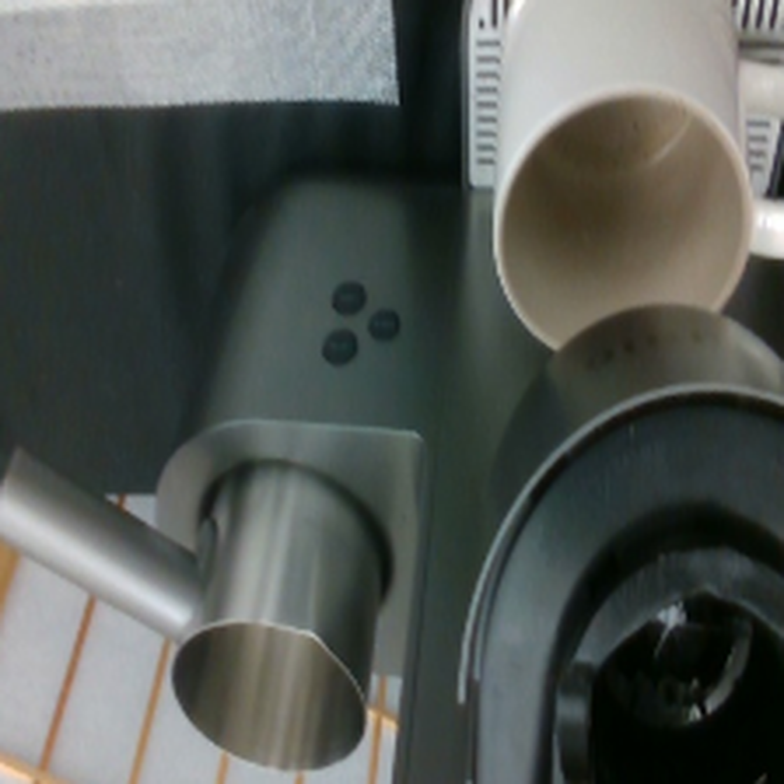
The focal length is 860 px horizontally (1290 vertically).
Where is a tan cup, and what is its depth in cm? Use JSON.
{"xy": [621, 180], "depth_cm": 40.6}
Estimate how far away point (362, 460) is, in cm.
38.0
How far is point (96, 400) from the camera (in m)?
0.603
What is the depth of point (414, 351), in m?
0.390
